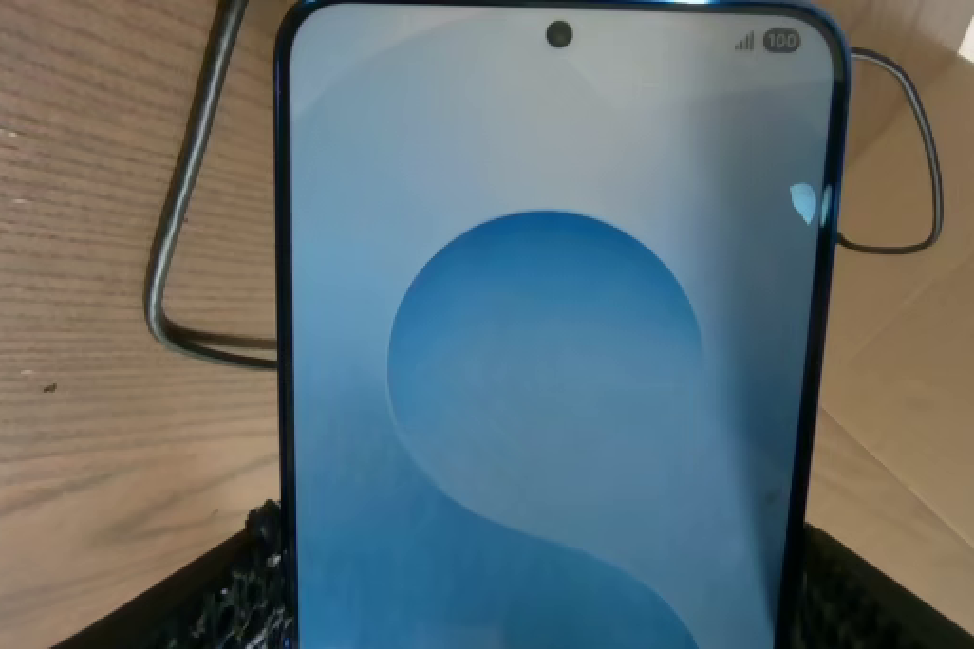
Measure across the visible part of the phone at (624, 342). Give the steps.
Physical span ≈ 7.4 cm
Opposite edges: (281, 342), (821, 342)
Span in the image = 821 − 281 = 540 px
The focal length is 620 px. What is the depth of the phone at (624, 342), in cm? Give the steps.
Depth = focal length × physical span ÷ span in the image = 620 × 7.4 ÷ 540 = 8.5 cm
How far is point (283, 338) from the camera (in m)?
0.086
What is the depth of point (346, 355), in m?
0.086
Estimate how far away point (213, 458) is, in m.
0.267
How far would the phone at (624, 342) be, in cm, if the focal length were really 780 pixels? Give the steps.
Depth = focal length × physical span ÷ span in the image = 780 × 7.4 ÷ 540 = 10.7 cm
